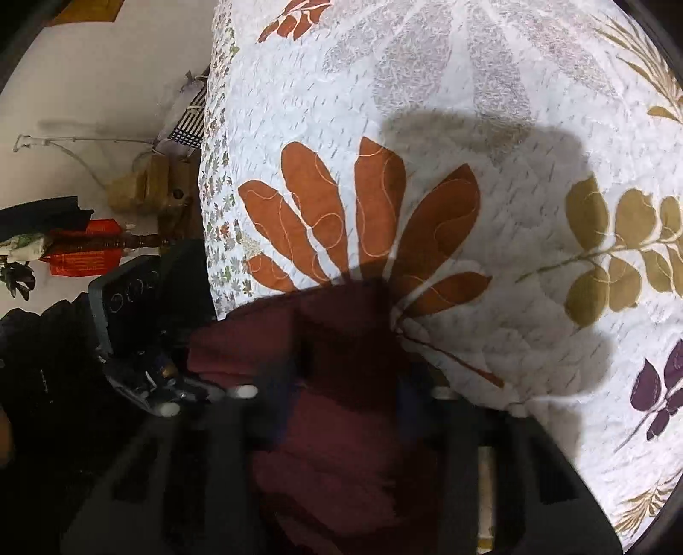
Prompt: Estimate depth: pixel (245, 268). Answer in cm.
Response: Estimated at 19.3 centimetres.

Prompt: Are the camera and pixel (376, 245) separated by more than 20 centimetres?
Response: No.

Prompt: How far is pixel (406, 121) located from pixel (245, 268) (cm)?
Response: I'd say 15.2 centimetres.

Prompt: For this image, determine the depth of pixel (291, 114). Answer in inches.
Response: Close to 5.4 inches.

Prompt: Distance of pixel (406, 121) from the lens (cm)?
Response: About 10.6 centimetres from the camera.

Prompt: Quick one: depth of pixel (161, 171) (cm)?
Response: 117.0 centimetres or so.

